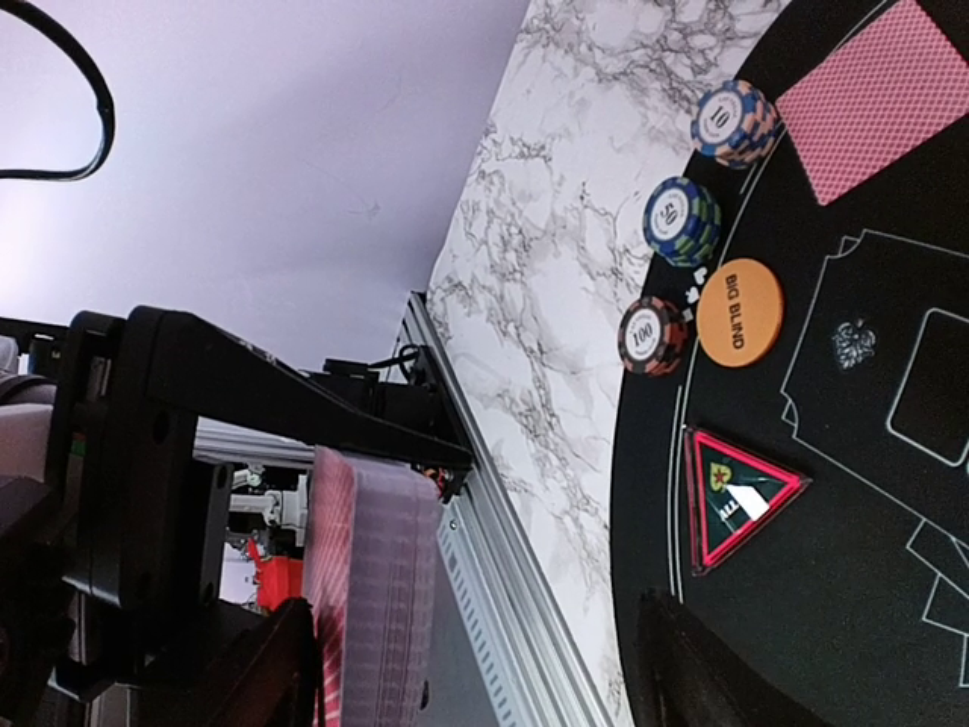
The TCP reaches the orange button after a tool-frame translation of 11.9 cm right, 1.9 cm up and 13.7 cm forward.
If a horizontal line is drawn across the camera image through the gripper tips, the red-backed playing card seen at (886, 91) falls above it.
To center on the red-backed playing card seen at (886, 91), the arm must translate right.
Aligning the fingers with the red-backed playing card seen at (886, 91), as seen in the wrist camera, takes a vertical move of 12.1 cm up.
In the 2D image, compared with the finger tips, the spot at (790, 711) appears lower.
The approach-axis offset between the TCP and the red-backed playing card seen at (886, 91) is 11.4 cm.
